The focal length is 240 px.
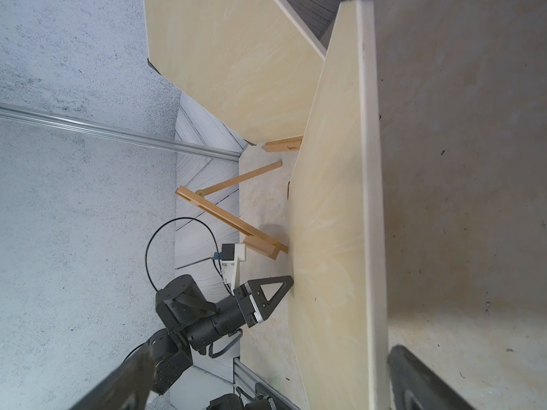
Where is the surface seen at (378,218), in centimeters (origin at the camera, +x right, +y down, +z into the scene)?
(4.1, 0.5, 9.2)

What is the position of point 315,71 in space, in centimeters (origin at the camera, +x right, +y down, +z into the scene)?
(5.3, -15.6, 30.5)

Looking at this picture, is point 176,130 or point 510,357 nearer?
point 510,357

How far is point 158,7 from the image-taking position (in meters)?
0.304

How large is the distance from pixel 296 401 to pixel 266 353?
15.3cm

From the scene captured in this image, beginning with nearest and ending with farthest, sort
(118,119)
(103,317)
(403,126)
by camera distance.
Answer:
(403,126), (103,317), (118,119)

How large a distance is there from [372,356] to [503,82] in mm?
278

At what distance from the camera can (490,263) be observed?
221mm

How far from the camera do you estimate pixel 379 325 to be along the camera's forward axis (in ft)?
0.290

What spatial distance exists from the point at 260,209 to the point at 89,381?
0.690 metres

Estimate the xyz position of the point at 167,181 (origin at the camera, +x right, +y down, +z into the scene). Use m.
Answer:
(-0.394, -0.080, 0.871)

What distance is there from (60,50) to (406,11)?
0.737 metres

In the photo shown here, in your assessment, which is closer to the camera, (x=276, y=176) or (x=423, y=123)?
(x=423, y=123)

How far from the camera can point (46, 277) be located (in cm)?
66.9

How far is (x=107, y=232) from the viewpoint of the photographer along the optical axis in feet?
2.495

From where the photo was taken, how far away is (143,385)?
0.082 metres

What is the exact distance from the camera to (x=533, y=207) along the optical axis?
20.0 cm

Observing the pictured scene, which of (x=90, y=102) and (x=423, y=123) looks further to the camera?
(x=90, y=102)

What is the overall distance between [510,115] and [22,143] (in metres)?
1.106

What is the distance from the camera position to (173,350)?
1.195 feet

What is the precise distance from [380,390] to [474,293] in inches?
8.41

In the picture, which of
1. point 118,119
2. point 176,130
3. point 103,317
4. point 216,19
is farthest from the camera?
point 176,130

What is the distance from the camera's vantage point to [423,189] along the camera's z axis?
28.4 cm
